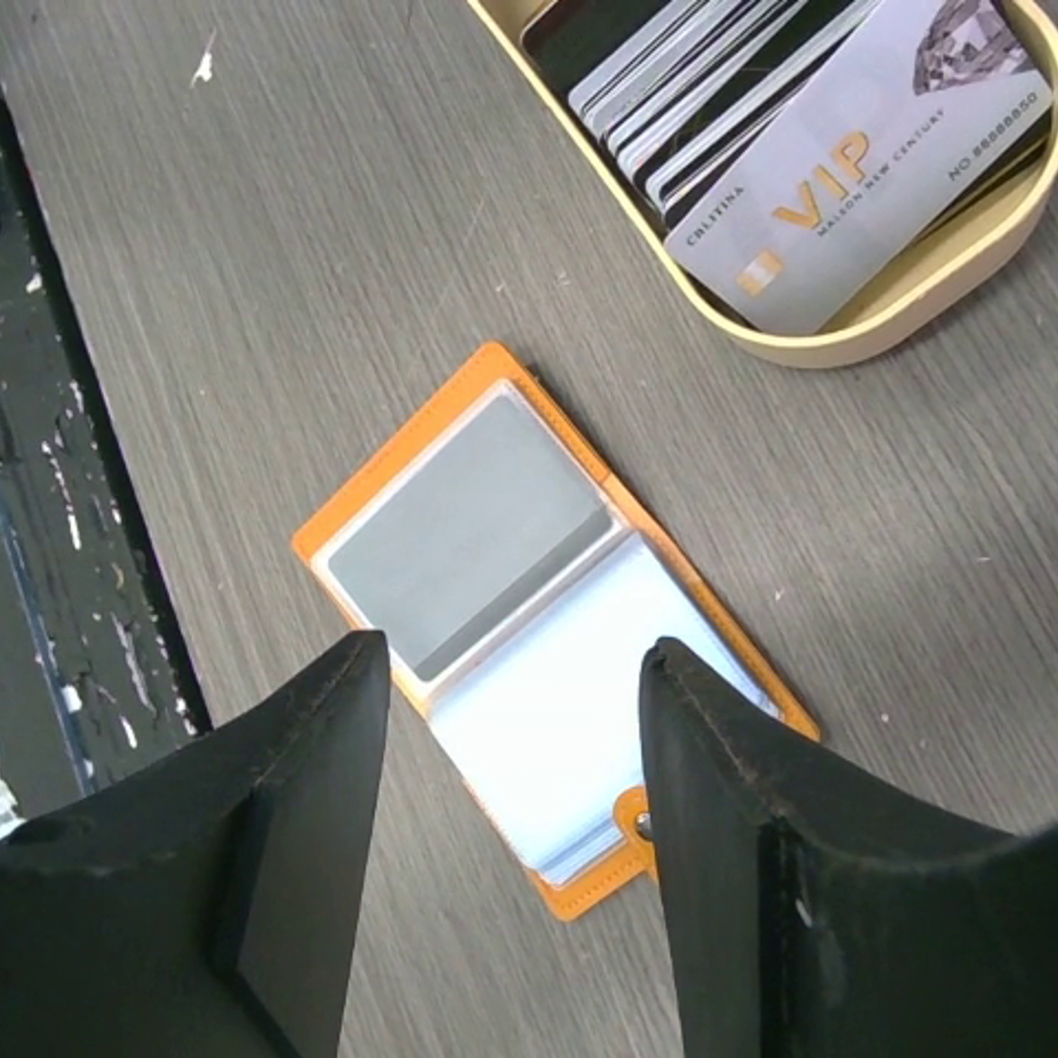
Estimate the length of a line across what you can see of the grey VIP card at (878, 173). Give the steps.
Physical size ≈ 4.6 cm
Edge pixels: (797, 92), (926, 222)
Apparent size = √((926 − 797)² + (222 − 92)²) = 183 px
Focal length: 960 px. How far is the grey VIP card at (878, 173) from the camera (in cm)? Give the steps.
Depth = focal length × physical size ÷ apparent size = 960 × 4.6 ÷ 183 = 24.1 cm
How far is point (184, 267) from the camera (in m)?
0.375
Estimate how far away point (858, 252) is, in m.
0.244
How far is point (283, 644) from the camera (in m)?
0.350
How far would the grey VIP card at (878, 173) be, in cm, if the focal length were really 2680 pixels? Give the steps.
Depth = focal length × physical size ÷ apparent size = 2680 × 4.6 ÷ 183 = 67.4 cm
